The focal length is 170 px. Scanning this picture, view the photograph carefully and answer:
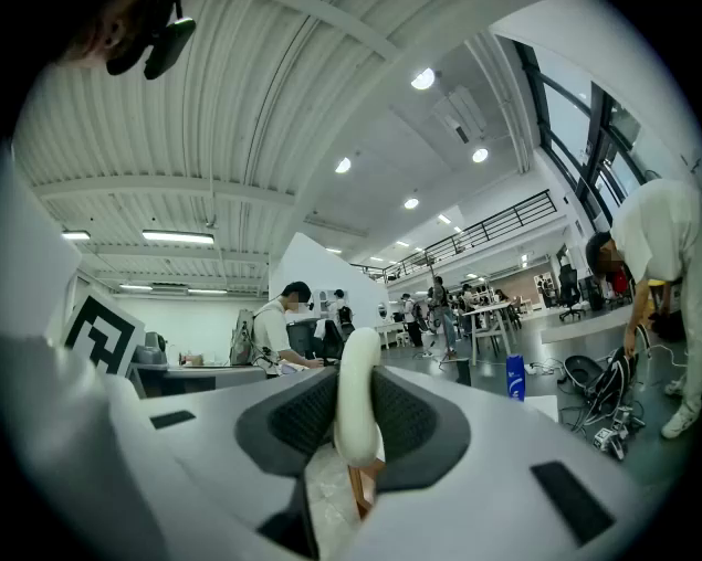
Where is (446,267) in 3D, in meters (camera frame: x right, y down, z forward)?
(3.771, -0.516, 6.071)

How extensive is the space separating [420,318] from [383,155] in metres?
5.21

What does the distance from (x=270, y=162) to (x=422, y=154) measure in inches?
205.54

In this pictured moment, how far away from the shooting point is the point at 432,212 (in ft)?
20.98

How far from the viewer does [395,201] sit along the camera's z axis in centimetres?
662.9

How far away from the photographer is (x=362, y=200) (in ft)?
21.20

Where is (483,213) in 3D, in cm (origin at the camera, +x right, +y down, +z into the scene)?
(497.3, -254.7, 503.8)

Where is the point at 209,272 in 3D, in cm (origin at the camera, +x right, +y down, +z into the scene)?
(-389.7, -24.2, 381.3)

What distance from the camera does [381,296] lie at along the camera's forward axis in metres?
6.18

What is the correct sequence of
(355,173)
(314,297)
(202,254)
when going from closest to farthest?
(202,254) < (314,297) < (355,173)

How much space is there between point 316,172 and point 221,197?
1.20 meters

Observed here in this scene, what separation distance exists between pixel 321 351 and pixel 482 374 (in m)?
2.35

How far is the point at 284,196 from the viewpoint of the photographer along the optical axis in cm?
202.1

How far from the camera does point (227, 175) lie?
1527 millimetres

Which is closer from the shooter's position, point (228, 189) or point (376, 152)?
point (228, 189)

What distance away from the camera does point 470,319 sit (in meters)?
2.29

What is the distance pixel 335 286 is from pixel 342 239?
4.80 m

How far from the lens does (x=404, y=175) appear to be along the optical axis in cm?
534.8

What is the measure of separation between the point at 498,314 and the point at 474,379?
0.86m

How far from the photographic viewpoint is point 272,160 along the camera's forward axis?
1.55 m

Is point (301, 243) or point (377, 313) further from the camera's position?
point (377, 313)

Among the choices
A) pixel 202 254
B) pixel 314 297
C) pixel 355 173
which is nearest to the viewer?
pixel 202 254
